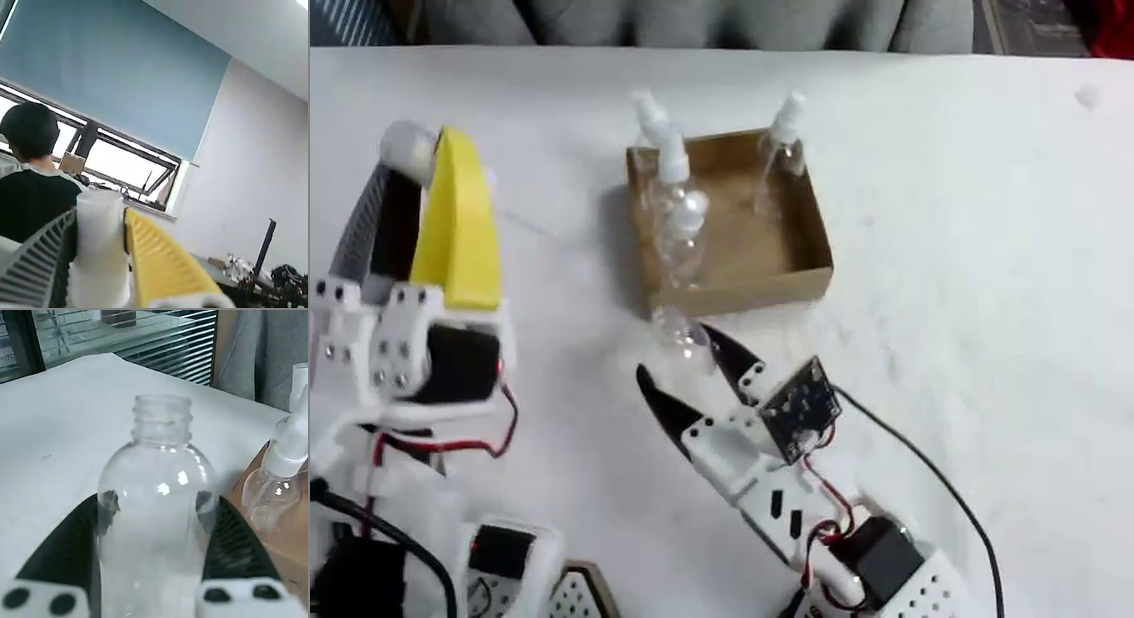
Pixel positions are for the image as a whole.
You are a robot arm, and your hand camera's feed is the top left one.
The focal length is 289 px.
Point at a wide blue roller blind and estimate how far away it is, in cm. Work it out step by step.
Location: (111, 71)
Endpoints: (12, 17), (214, 101)
Apparent size = √((214 - 12)² + (101 - 17)²) = 219 px
True size ≈ 149.7 cm
Depth = focal length · true size / apparent size = 289 · 149.7 / 219 = 197.5 cm
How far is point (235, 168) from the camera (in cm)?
229.5
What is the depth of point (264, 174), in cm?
236.6
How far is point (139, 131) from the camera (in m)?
2.010
